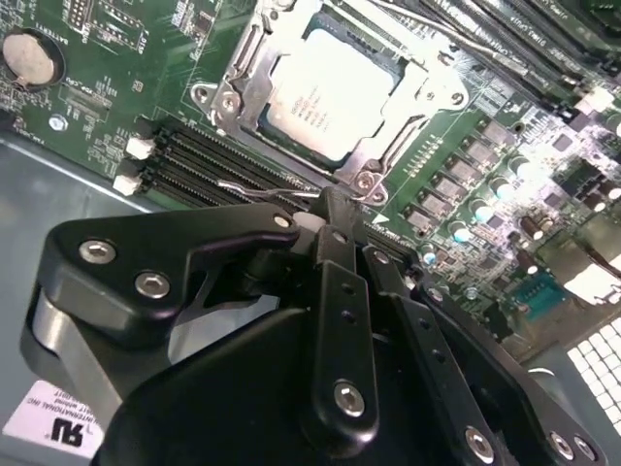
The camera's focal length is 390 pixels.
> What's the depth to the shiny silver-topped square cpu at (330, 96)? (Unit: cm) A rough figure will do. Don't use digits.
sixteen centimetres
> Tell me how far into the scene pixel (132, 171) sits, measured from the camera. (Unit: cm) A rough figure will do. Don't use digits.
seventeen centimetres
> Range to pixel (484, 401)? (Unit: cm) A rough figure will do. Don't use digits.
nine centimetres
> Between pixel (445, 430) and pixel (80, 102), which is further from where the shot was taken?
pixel (80, 102)
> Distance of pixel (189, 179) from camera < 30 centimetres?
yes
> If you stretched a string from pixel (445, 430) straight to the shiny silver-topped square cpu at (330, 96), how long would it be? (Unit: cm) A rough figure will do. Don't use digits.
thirteen centimetres
